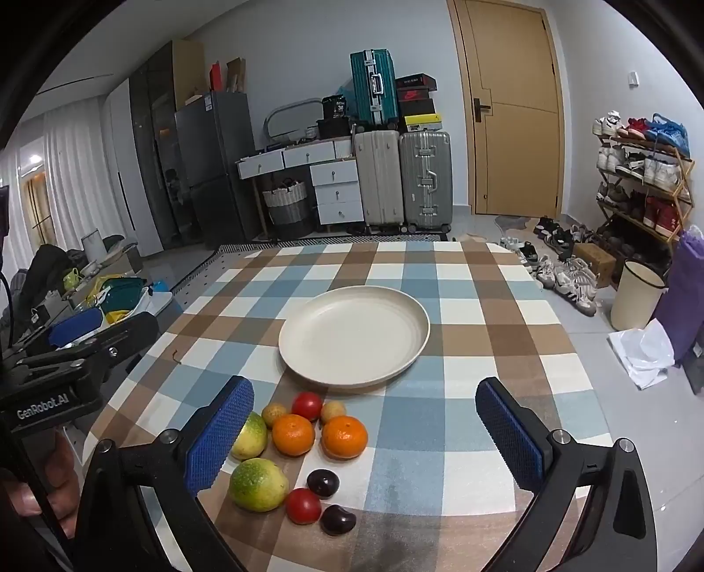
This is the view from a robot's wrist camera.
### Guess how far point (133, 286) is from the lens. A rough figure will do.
0.7 metres.

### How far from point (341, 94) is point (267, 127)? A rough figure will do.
0.8 metres.

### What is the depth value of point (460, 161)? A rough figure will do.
2.0 metres.

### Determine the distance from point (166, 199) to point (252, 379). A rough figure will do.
3.0 metres.

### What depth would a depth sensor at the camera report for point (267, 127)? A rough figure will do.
2.0 metres.

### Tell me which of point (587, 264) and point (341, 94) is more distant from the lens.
Point (341, 94).

